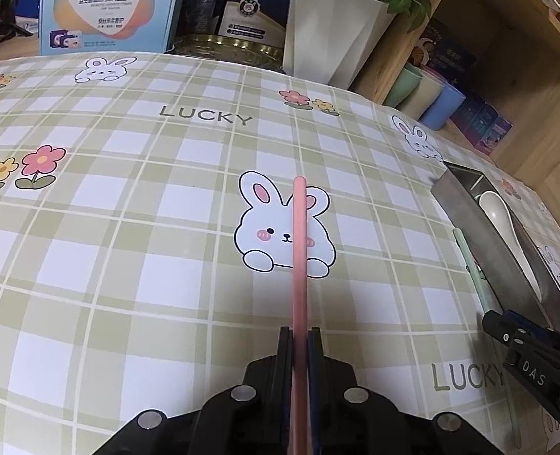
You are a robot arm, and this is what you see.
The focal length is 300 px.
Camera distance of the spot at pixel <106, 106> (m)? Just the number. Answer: 0.255
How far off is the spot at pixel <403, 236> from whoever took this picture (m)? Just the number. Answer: 0.250
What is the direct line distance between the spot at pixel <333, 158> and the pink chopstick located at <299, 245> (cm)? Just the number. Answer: 16.7
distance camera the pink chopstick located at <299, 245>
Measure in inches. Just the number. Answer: 6.0
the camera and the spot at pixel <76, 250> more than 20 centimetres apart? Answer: No
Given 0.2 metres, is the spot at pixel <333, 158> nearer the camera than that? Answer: No
